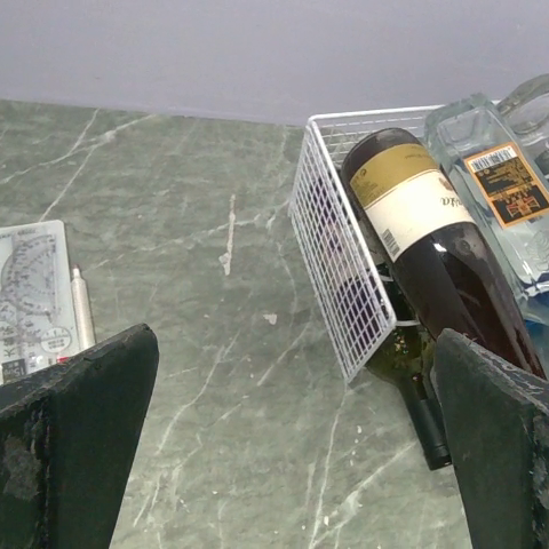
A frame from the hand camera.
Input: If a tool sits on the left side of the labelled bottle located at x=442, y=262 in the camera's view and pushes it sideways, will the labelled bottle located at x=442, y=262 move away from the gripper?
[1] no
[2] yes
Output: 2
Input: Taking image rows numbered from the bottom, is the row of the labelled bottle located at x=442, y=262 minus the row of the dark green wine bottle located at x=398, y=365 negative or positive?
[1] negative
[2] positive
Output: 2
